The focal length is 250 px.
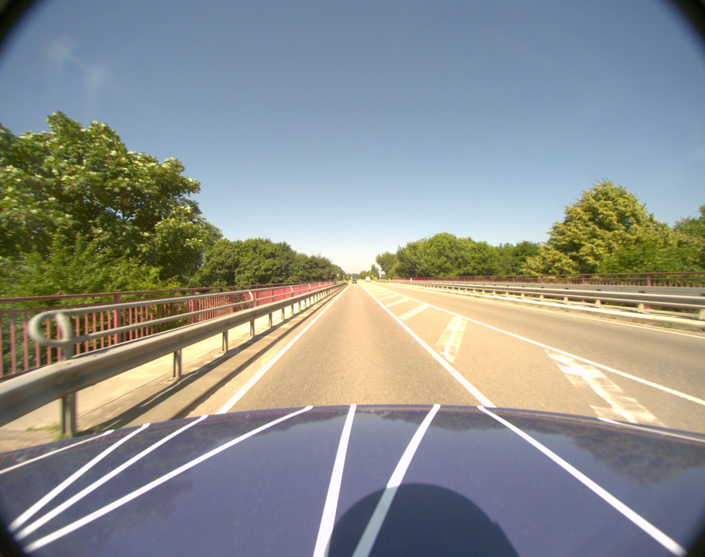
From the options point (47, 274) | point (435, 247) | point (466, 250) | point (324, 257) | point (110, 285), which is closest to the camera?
point (47, 274)

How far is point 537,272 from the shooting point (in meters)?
16.6

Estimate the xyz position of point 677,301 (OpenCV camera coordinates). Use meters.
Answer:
(8.41, 0.53, 6.44)

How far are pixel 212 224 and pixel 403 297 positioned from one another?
45.1 meters

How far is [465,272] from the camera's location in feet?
204

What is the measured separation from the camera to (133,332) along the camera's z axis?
17.5 ft

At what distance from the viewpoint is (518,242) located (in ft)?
226

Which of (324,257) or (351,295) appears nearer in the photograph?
(351,295)

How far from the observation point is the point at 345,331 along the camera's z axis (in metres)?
7.82

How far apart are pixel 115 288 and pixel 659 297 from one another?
1506 centimetres

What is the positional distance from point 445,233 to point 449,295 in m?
48.0

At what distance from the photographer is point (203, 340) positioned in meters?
4.20

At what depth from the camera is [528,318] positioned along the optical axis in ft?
29.3

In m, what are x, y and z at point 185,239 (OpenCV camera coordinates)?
(-5.58, -1.39, 8.21)

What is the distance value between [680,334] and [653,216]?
37.3 ft

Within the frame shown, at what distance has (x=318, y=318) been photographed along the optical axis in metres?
10.7

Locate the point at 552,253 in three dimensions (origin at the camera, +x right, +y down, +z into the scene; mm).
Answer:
(12109, -1666, 15132)

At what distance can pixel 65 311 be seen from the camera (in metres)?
4.59

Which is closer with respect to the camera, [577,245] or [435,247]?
[577,245]

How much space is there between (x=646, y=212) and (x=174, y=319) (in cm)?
2269

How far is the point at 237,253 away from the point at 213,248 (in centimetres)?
600

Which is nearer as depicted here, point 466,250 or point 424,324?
point 424,324

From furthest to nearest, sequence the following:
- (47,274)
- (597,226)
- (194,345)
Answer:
(597,226)
(47,274)
(194,345)
